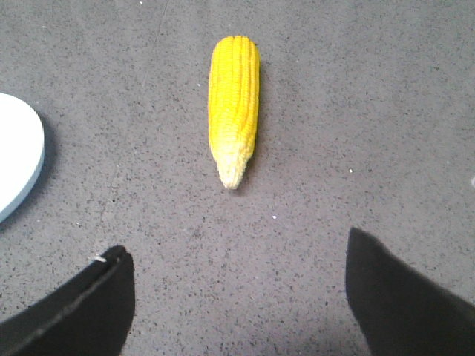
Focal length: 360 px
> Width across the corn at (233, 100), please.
4.5 cm
